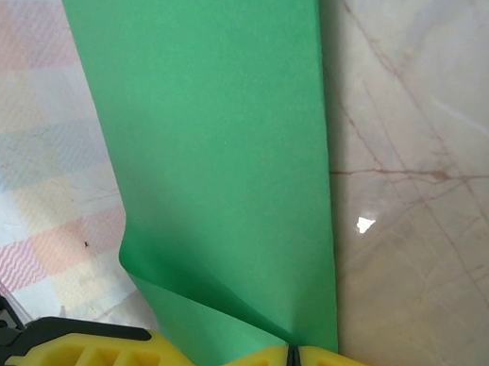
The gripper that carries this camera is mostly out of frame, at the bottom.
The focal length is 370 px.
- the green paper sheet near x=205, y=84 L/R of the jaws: Left
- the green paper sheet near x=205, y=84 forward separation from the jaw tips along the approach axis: 17 millimeters
